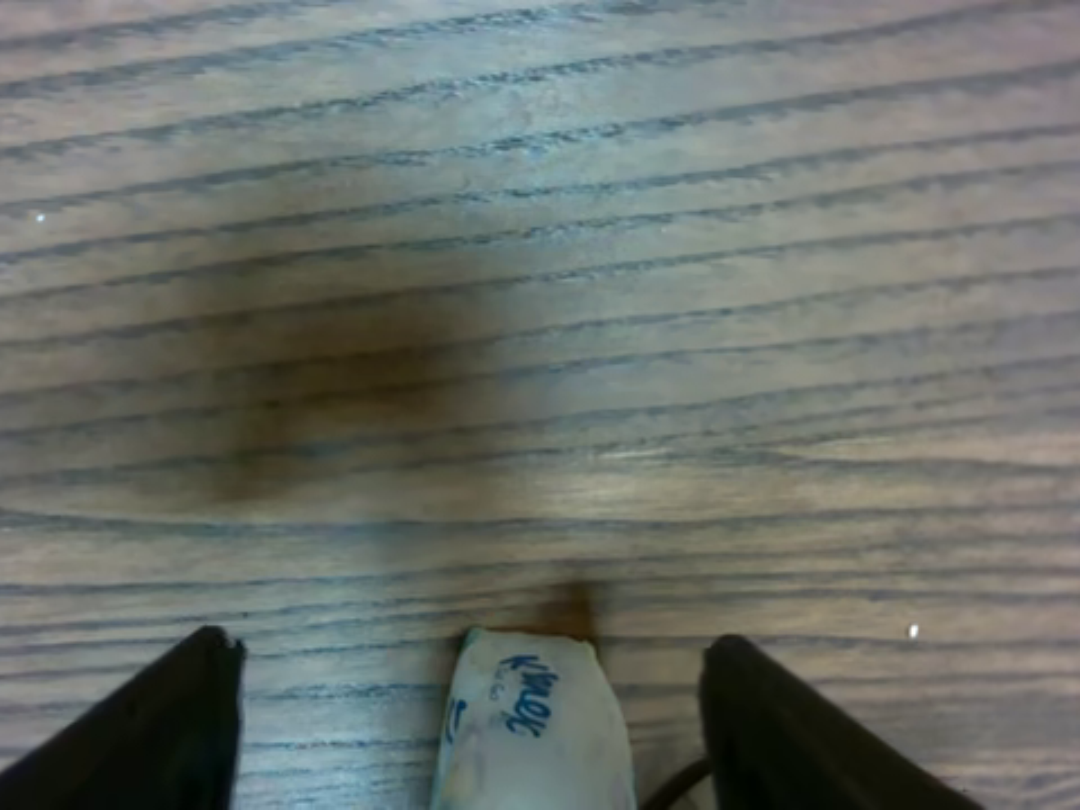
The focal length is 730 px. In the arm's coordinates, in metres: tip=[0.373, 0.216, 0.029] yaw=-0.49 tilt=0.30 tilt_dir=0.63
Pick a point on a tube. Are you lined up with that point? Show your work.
Tube: pixel (529, 725)
Going straight down, the gripper lands at: (462, 569)
Offset right in the image ≈ 0.006 m
Offset up in the image ≈ -0.009 m
Image right, in the arm's axes = (cos(yaw), sin(yaw)) = (cos(-0.49), sin(-0.49)) = (0.882, -0.471)
Image up, in the arm's axes = (-sin(yaw), cos(yaw)) = (0.471, 0.882)
Move = offset right · image right + offset up · image up = 0.006 · (0.882, -0.471) + (-0.009) · (0.471, 0.882) = (0.001, -0.011) m
Goal = tip + move = (0.373, 0.216) + (0.001, -0.011) = (0.374, 0.205) m
Length of the move = √(0.001² + (-0.011)²) = 0.011 m
Lined up (within 0.02 m)? 0.011 < 0.02, so yes
